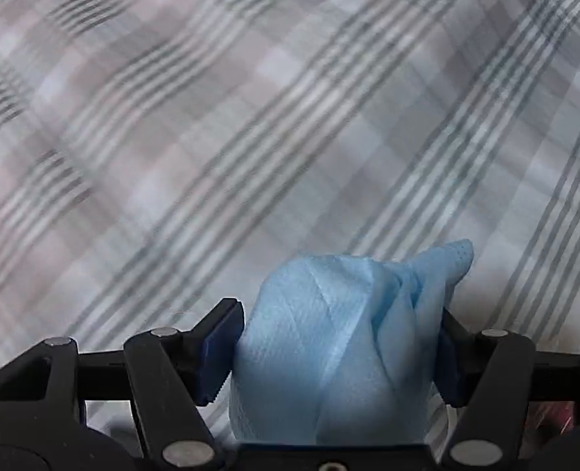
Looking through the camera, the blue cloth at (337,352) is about 11.9 cm away.
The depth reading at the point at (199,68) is 30.3 cm.
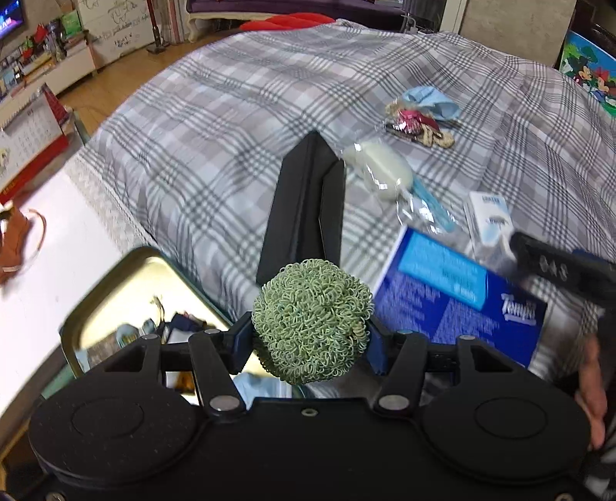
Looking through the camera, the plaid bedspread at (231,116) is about 38.0 cm away.
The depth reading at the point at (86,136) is 61.3 cm.
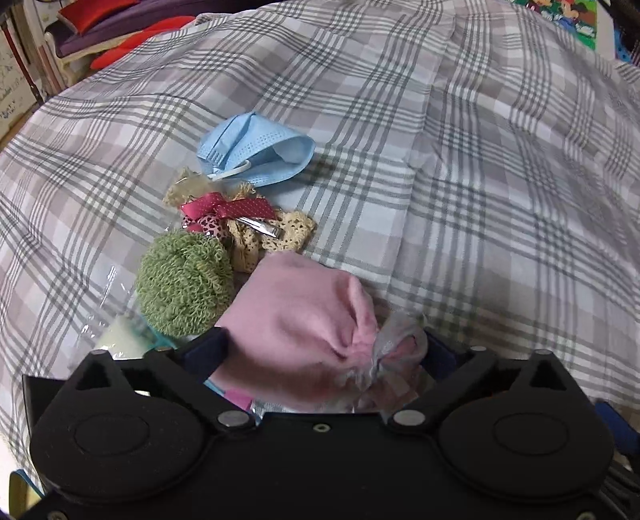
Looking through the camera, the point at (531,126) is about 30.0 cm away.
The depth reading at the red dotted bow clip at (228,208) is 18.6 cm.
